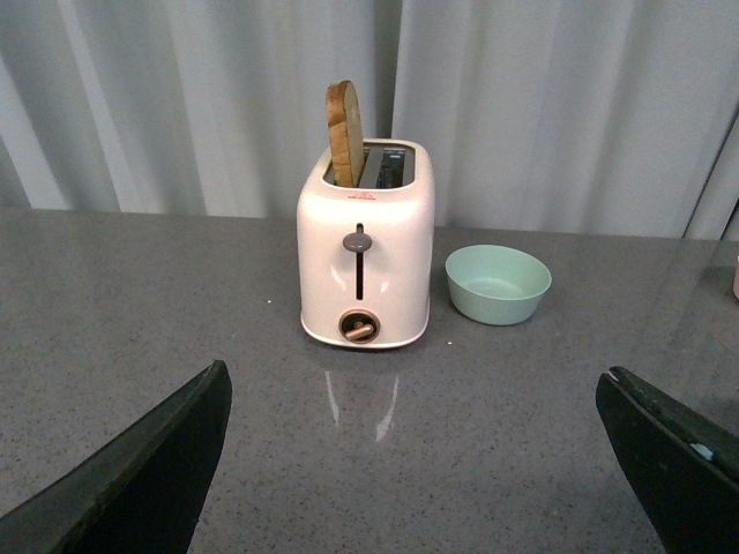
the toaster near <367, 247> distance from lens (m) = 0.378
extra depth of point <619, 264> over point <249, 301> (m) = 0.103
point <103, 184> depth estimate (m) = 0.748
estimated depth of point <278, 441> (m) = 0.377
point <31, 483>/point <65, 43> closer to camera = point <31, 483>
